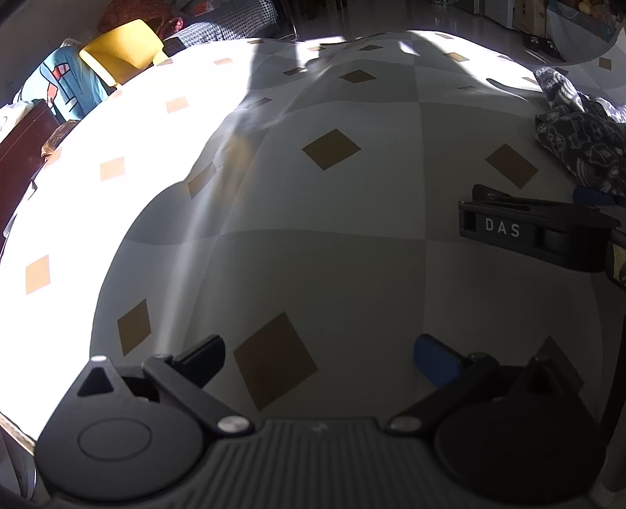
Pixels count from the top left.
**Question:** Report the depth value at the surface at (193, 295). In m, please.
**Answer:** Somewhere near 0.200 m.

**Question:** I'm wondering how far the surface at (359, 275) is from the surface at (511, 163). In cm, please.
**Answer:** Around 16.3 cm, point to point.

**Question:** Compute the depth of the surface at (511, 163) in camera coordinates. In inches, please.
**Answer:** The depth is 7.5 in.

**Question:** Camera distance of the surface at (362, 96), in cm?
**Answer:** 27.3 cm, roughly.

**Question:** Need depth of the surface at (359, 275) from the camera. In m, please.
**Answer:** 0.172 m or so.

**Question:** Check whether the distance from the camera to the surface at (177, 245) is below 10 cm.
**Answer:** No

